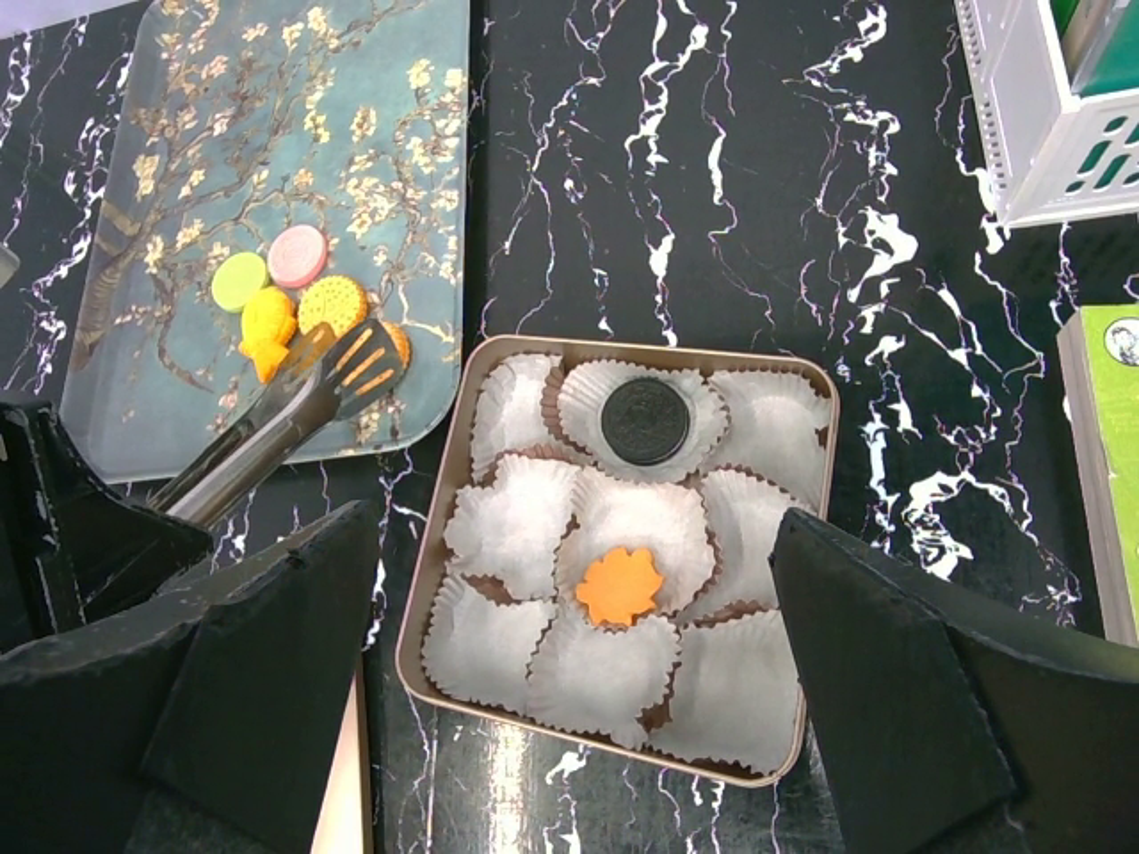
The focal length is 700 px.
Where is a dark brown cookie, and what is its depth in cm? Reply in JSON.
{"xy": [645, 422], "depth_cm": 36.9}
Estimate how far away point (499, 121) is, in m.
0.476
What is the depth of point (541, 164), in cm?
45.6
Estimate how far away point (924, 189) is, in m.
0.381
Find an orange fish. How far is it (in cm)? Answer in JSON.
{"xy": [267, 322], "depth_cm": 45.0}
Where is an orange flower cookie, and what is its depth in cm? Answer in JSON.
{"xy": [616, 586], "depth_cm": 34.2}
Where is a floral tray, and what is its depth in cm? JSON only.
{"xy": [162, 178], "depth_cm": 54.4}
